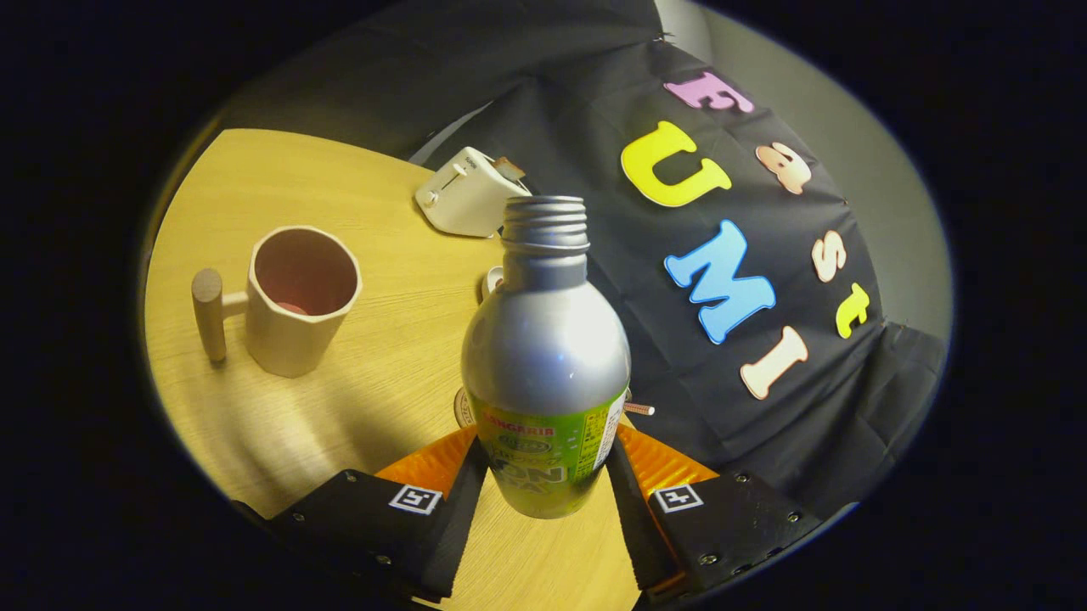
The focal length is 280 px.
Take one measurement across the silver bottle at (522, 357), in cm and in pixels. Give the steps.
Physical size ≈ 5.8 cm
Endpoints: (461, 357), (629, 357)
Size in pixels = 629 − 461 = 168 px
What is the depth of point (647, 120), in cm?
64.3
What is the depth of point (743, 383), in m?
0.702
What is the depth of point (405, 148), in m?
0.748
